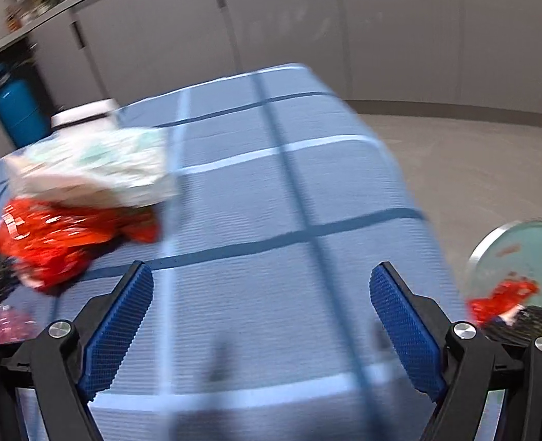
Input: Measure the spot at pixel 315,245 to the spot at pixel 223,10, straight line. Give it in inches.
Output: 43.5 inches
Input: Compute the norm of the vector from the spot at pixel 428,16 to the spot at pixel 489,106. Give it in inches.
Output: 16.9 inches
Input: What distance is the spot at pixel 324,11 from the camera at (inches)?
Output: 35.0 inches
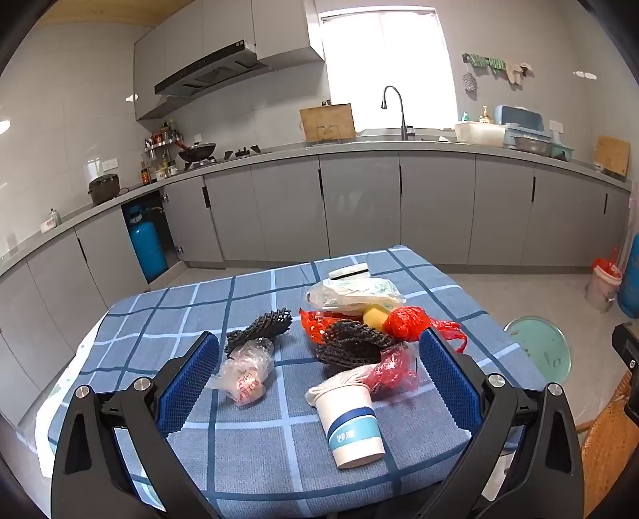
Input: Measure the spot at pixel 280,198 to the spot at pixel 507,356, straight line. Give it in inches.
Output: 53.3 inches
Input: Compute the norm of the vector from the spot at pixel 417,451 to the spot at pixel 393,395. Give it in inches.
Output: 3.5 inches
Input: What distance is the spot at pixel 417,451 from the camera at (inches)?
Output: 7.9 inches
